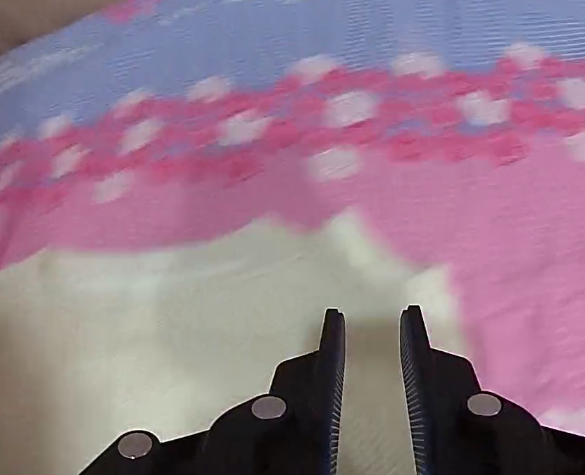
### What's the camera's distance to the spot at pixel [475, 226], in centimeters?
25.3 centimeters.

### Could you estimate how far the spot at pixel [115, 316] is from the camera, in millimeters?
279 millimeters.

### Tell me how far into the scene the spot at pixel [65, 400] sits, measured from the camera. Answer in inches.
10.2 inches.

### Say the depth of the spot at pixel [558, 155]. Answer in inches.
10.2 inches.

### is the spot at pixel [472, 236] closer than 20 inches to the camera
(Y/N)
Y.

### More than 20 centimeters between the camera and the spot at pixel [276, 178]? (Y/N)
Y.

